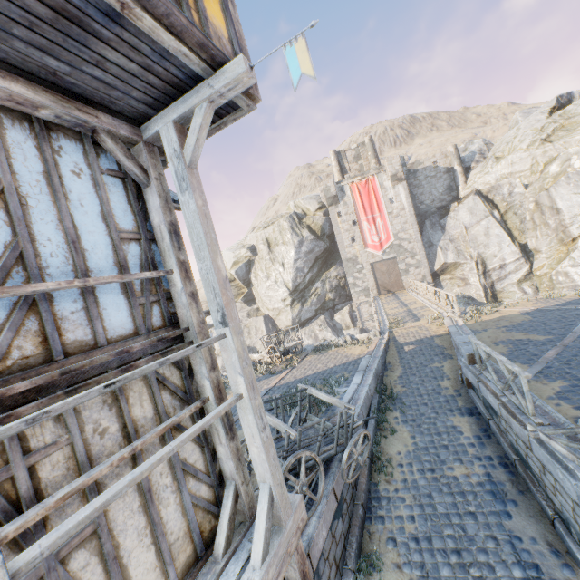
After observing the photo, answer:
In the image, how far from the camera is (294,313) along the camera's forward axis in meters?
36.1

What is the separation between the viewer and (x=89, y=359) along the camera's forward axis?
302cm

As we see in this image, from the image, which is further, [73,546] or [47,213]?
[47,213]

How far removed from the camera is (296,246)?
36312 mm

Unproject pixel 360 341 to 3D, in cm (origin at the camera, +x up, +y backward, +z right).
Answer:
(-280, -1587, 384)

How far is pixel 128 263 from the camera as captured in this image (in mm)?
3879

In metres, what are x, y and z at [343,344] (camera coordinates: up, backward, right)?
(-3.13, -16.55, 3.02)

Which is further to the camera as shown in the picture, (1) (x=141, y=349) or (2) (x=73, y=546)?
(1) (x=141, y=349)

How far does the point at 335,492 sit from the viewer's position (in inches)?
235

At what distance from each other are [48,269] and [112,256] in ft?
2.46

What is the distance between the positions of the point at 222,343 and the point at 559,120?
39842 mm

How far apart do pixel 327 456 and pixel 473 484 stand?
13.3ft

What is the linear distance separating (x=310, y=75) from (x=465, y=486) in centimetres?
917

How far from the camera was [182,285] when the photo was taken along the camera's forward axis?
4.14 meters

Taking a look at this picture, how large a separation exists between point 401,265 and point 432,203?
881cm

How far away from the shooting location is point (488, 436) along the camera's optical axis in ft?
27.1

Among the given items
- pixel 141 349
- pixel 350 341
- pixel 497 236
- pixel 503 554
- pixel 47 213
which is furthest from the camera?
pixel 497 236

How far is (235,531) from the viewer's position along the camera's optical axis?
4.10 meters

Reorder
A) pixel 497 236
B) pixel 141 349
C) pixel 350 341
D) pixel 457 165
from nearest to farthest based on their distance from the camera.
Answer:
1. pixel 141 349
2. pixel 350 341
3. pixel 497 236
4. pixel 457 165

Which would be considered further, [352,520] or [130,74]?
[352,520]

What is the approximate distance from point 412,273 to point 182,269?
32.9 meters

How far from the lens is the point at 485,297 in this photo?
28.8 m

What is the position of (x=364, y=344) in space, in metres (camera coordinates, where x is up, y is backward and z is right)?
(-2.84, -15.04, 3.88)
